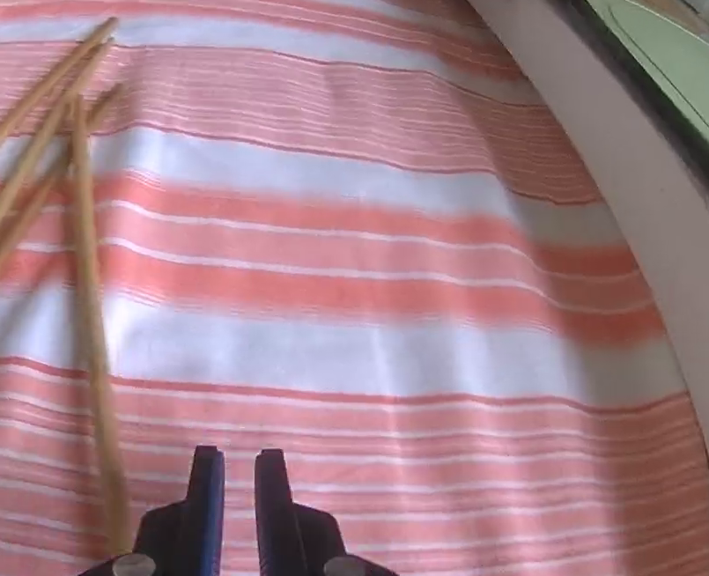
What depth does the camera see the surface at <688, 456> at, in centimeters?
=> 17.2 cm
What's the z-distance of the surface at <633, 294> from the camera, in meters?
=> 0.220 m
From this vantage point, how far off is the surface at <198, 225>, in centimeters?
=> 18.1 cm
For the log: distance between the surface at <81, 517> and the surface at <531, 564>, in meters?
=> 0.126 m
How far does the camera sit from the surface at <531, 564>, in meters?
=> 0.138 m
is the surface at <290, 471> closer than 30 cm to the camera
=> yes
